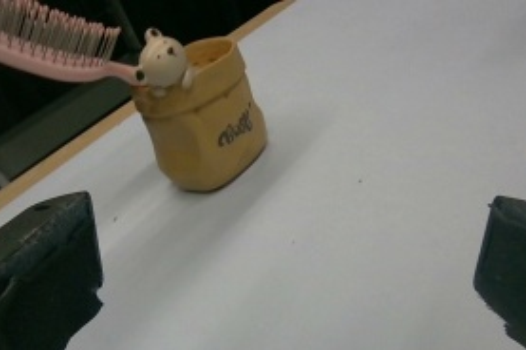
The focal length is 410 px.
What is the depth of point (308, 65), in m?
0.404
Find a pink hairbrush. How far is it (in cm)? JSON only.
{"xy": [35, 38], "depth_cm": 20.7}
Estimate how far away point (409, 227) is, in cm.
21.3
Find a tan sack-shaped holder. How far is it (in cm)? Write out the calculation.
Position in the image: (206, 126)
Opposite edges: (151, 136), (250, 98)
Apparent size = √((250 − 151)² + (136 − 98)²) = 106 px
Physical size ≈ 7.1 cm
Depth = focal length × physical size ÷ apparent size = 410 × 7.1 ÷ 106 = 27.5 cm
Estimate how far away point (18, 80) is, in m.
1.538
